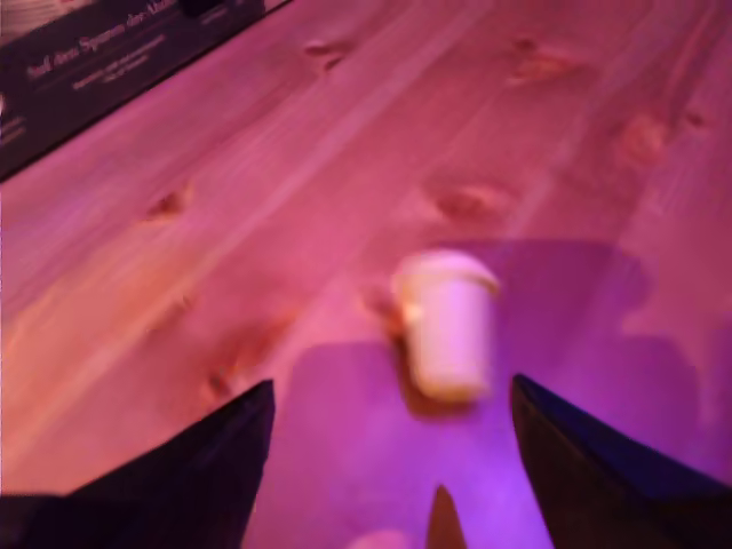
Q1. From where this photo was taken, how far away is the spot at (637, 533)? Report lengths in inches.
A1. Approximately 3.1 inches.

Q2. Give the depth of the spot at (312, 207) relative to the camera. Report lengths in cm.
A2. Approximately 24.3 centimeters.

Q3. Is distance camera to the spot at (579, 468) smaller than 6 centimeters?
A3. No.

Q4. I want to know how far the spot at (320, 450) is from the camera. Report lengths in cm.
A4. Approximately 17.6 centimeters.

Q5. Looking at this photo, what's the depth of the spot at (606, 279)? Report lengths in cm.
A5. Approximately 22.0 centimeters.

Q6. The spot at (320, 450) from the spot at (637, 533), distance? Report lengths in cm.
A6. Approximately 11.4 centimeters.

